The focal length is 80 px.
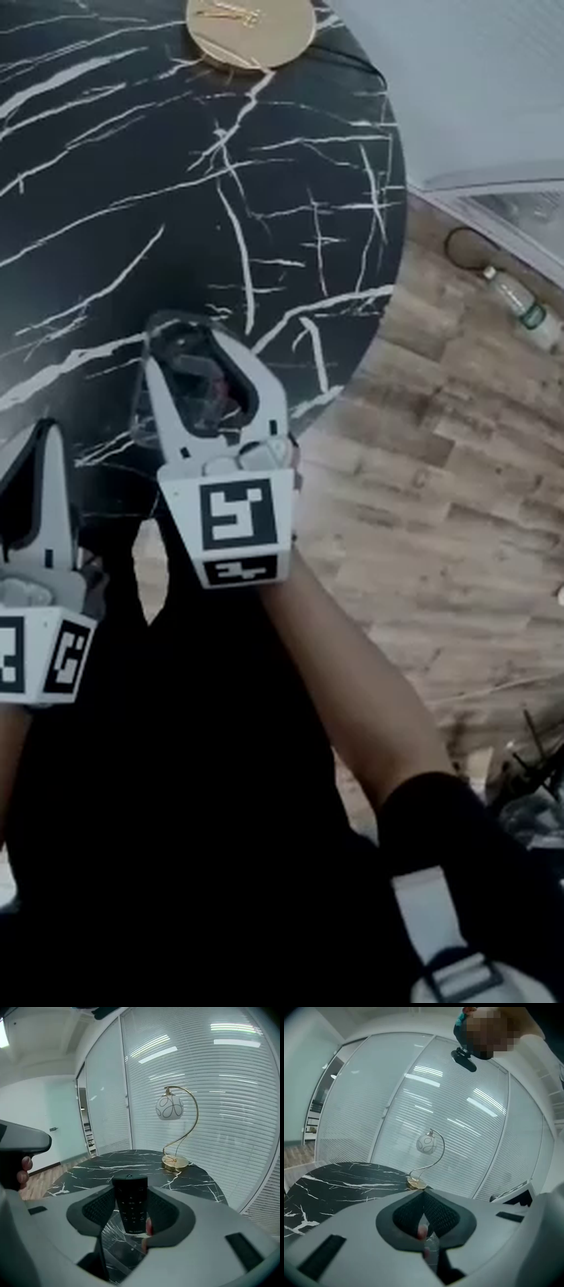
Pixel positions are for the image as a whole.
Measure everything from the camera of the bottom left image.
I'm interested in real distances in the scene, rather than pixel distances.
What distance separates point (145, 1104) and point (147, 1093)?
9.5 centimetres

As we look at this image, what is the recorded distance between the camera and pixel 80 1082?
1612 mm

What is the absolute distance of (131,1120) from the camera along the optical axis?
0.75 meters

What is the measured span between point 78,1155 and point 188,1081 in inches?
110.87

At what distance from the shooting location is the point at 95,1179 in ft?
1.17

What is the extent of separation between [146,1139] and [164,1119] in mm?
363

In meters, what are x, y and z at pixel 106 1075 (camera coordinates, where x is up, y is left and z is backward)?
(0.864, 0.388, -0.749)

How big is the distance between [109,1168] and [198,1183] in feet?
1.50

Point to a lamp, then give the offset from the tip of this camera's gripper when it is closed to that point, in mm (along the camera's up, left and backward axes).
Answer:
(172, 1110), offset (201, -159, -216)

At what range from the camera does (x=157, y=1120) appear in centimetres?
59.6

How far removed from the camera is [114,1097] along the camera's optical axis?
784 millimetres

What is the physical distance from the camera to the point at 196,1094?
0.38m

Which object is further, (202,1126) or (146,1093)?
(146,1093)

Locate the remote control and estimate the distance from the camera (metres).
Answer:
(131, 1204), 0.101 metres

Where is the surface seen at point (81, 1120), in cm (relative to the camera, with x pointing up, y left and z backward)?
(78.0, 171.2, -199.8)

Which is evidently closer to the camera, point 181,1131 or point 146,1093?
point 181,1131

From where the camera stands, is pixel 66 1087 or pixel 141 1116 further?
pixel 66 1087

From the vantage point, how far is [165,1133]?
1.930 ft

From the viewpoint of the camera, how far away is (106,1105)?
93.4 centimetres
